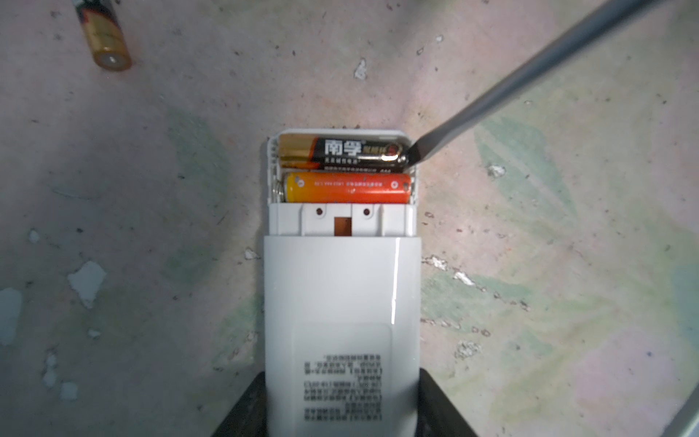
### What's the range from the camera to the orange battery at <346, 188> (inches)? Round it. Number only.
3

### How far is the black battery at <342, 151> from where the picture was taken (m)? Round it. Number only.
0.08

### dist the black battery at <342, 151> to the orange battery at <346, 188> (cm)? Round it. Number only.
1

